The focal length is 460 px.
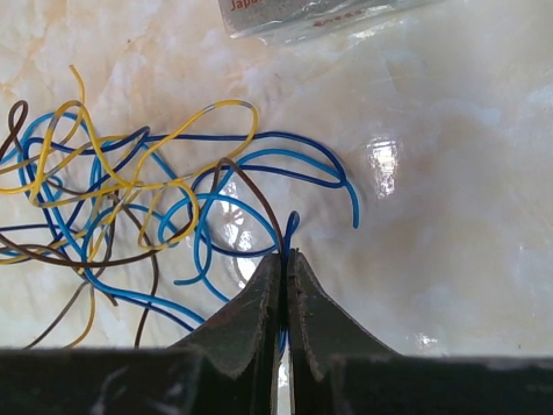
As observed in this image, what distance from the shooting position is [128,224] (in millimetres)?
204

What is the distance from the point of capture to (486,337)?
0.484ft

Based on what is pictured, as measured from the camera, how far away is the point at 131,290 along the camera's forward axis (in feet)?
0.69

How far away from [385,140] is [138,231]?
0.375 ft

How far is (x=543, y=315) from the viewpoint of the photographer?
0.14 m

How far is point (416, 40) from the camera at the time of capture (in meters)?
0.14

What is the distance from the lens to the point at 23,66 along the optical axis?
0.21 m

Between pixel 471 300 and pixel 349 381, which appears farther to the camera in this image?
pixel 471 300

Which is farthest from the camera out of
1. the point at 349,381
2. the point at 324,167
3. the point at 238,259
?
the point at 238,259

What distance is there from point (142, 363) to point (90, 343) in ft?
0.71

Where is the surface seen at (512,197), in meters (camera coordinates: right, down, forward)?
(0.073, -0.003, 0.137)

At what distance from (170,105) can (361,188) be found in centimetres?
8.5

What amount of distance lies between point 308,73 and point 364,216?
54mm

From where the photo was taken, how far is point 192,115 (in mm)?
181

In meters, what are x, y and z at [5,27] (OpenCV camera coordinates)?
(-0.128, -0.085, 0.217)

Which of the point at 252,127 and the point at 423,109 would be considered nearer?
the point at 423,109

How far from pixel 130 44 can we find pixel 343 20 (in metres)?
0.09

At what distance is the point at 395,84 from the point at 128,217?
0.13m

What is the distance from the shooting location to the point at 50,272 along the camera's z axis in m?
0.23

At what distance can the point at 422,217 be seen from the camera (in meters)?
0.15

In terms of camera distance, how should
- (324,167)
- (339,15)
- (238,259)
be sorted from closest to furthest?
(339,15) < (324,167) < (238,259)

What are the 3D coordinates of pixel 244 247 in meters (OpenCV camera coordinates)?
(-0.012, 0.015, 0.181)

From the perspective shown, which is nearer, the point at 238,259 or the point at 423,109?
the point at 423,109
